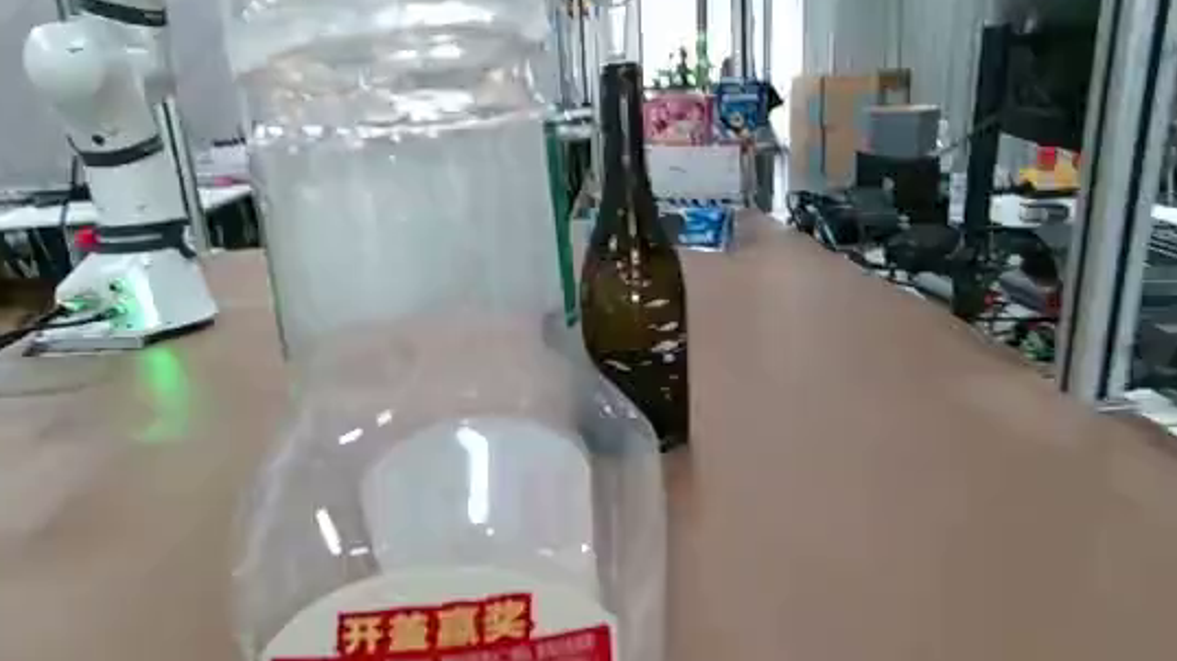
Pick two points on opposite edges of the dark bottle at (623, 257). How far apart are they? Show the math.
Physical size ~ 7.2 cm
Endpoints: (584, 260), (678, 253)
Apparent size = sqrt((678 - 584)**2 + (260 - 253)**2) = 94 px
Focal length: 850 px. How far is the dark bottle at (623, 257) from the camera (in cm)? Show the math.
Depth = focal length * physical size / apparent size = 850 * 7.2 / 94 = 65.1 cm
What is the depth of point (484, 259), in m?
0.10
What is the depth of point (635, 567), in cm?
10.8
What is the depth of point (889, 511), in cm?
56.1
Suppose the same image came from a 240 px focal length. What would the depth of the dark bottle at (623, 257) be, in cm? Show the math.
Depth = focal length * physical size / apparent size = 240 * 7.2 / 94 = 18.4 cm
